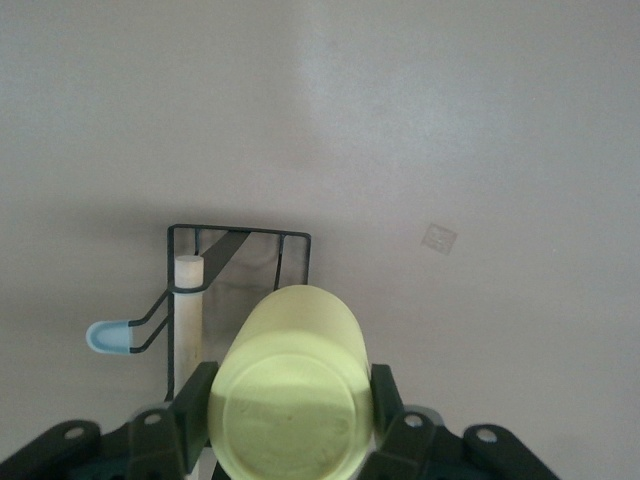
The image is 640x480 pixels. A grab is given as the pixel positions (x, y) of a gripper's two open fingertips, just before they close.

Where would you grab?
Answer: [[105, 295], [164, 352]]

